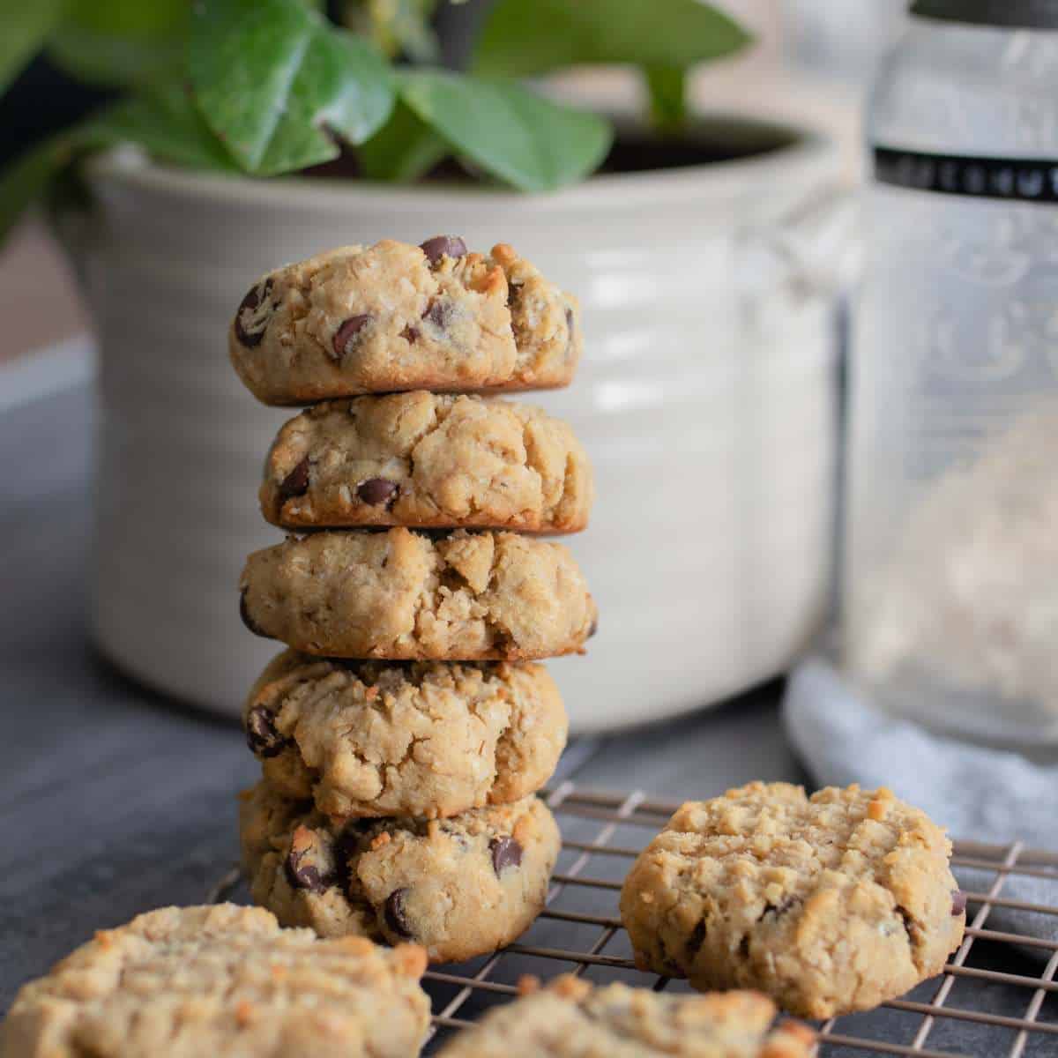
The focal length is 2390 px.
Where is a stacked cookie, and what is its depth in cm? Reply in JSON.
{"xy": [409, 591], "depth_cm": 39.9}
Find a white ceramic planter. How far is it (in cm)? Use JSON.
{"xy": [636, 406], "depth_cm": 52.3}
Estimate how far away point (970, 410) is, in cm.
55.7
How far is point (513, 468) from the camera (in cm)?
40.1
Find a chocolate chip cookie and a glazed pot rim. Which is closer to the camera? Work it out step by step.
Chocolate chip cookie: pixel (418, 594), depth ≈ 40.1 cm
Glazed pot rim: pixel (568, 197), depth ≈ 50.4 cm
Comparison: 40.1 < 50.4
Closer: chocolate chip cookie
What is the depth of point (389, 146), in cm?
54.8
